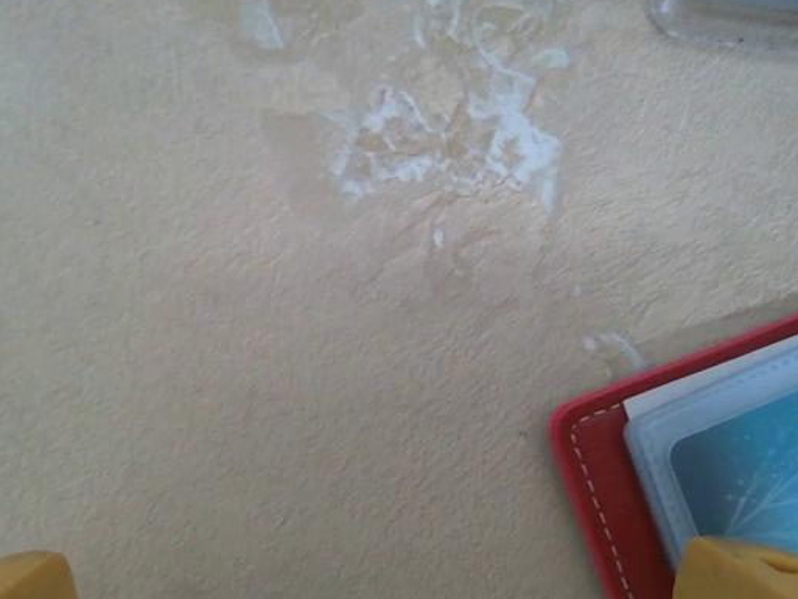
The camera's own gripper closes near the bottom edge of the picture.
**Question:** Is it an upward or downward move in the gripper's image to point at the teal credit card?
**Answer:** Up in the wrist-cam view.

**Question:** hmm, the teal credit card... left of my hand or right?
**Answer:** Right!

**Question:** What distance along the pointing axis separates the jaws from the teal credit card?
**Answer:** 1 cm in the pointing direction.

